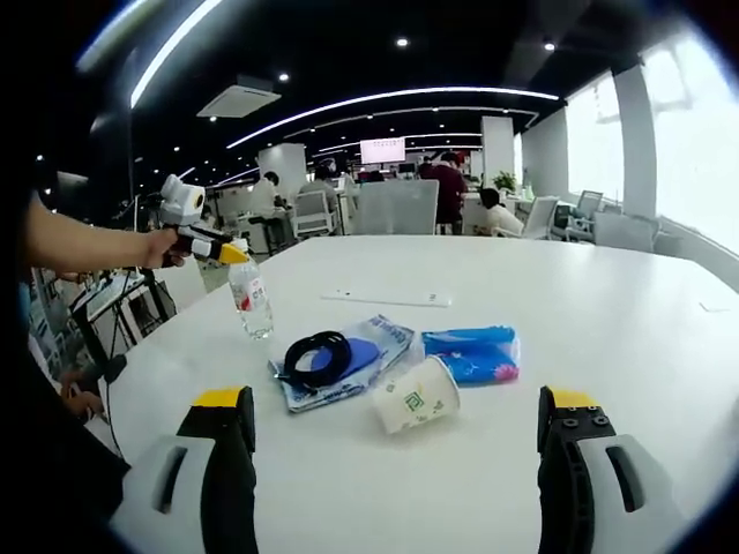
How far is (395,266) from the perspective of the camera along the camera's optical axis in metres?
0.78

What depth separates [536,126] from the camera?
3.88 meters

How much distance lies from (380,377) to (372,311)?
0.682 ft

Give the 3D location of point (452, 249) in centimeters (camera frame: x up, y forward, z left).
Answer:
(12.2, 89.9, -23.7)

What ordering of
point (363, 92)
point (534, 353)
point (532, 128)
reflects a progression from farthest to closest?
point (532, 128) → point (363, 92) → point (534, 353)

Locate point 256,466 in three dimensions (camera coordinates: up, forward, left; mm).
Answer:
(-222, 197, 159)

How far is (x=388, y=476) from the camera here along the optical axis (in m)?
0.20

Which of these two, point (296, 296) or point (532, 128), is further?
point (532, 128)

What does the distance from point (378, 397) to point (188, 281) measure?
7.808 ft

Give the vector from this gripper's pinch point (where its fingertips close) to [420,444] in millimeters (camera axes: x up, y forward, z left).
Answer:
(-133, 108, -25)

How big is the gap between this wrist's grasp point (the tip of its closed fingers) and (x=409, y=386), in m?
0.12

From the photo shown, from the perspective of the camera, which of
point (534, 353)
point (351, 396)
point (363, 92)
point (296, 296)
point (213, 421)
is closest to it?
point (213, 421)

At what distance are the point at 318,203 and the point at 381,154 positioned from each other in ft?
4.94

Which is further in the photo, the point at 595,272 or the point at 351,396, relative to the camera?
the point at 595,272

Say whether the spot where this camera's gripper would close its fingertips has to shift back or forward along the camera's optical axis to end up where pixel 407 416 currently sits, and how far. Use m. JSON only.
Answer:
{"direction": "forward", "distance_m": 0.099}

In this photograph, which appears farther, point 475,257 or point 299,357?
point 475,257

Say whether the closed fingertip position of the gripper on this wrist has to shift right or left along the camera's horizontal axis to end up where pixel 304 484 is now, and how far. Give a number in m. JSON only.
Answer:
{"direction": "left", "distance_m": 0.104}

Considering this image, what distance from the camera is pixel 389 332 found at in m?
0.40

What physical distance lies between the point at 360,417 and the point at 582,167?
4.31 metres

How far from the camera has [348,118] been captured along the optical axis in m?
4.65

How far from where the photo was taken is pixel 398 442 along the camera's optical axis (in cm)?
24.2

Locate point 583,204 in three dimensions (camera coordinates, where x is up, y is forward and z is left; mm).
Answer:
(932, 2142, -2338)

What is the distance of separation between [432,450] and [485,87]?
15.964 ft

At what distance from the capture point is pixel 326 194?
10.853 ft

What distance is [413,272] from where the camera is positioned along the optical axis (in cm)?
70.9

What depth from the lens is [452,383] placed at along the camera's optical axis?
0.24 metres

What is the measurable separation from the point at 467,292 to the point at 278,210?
12.989 ft
